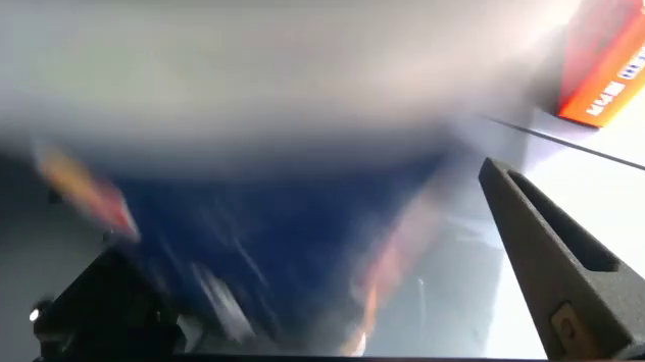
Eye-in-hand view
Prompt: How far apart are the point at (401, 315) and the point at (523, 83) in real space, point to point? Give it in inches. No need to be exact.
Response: About 10 in apart.

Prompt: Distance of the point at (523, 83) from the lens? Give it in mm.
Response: Somewhere near 323 mm.

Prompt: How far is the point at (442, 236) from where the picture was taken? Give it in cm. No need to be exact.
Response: Looks like 25 cm.

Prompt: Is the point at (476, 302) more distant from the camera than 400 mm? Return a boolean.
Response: False

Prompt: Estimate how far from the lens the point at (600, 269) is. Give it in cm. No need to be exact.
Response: Somewhere near 8 cm.

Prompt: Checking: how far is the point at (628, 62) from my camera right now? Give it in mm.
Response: Depth: 248 mm.

